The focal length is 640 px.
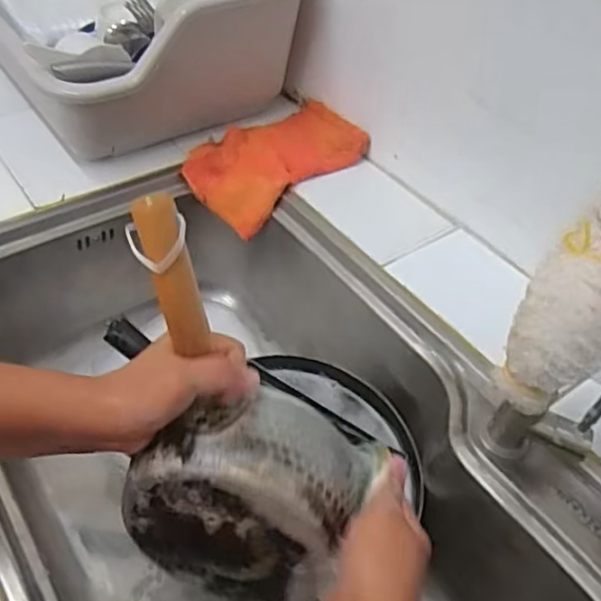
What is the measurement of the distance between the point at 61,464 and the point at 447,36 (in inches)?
24.88

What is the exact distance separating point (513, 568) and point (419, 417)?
0.15 m

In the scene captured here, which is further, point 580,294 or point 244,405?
point 244,405

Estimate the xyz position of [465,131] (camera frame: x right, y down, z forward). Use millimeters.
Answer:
(178, -187, 716)

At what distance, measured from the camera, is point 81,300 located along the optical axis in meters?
0.74

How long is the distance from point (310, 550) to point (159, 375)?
141 millimetres

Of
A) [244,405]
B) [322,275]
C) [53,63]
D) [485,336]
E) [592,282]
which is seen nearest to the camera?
[592,282]

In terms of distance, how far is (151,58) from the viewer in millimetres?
662

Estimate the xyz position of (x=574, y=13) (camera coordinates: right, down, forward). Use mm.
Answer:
(237, -252, 573)

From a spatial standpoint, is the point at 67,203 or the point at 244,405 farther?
the point at 67,203

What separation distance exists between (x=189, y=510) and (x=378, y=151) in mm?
532

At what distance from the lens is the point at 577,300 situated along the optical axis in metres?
0.29

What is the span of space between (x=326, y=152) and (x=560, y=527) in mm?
474

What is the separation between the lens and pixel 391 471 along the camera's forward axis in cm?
44.4

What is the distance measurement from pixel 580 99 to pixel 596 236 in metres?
0.37

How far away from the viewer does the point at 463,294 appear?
75.2 cm

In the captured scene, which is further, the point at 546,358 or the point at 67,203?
the point at 67,203

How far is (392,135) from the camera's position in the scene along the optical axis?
2.578ft

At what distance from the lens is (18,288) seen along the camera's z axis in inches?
26.80

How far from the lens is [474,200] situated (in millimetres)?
730

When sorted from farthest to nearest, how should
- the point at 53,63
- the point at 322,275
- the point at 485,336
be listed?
the point at 322,275 → the point at 485,336 → the point at 53,63

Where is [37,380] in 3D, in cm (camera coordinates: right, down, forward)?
(-16.0, 4.8, 38.0)

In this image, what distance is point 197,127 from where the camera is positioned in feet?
2.64
